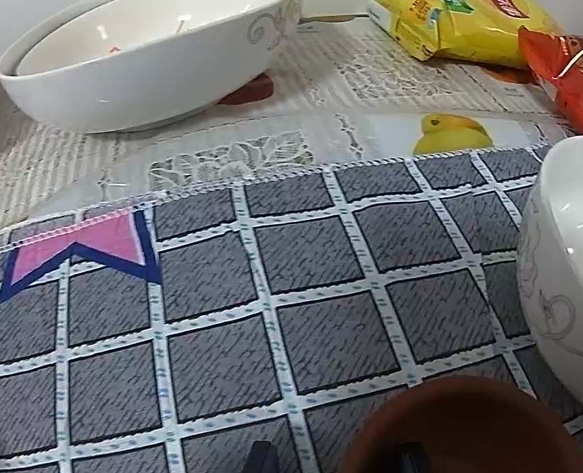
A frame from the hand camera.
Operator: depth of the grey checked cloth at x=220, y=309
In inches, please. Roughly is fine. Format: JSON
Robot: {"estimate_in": 6}
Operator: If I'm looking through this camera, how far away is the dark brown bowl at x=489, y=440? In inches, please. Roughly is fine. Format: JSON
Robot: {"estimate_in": 4}
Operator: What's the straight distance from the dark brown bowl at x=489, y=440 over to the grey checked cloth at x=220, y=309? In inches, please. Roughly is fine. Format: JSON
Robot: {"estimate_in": 4}
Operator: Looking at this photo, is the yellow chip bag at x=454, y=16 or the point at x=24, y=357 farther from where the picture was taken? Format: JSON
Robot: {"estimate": "yellow chip bag at x=454, y=16"}
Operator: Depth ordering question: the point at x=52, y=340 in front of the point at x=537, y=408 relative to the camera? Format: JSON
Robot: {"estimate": false}
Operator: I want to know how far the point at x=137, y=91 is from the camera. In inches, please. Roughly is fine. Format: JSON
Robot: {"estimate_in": 8}
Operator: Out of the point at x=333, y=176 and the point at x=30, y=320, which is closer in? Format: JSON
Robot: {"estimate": "point at x=30, y=320"}
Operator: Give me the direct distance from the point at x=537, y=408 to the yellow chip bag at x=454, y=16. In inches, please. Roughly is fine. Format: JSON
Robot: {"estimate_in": 11}
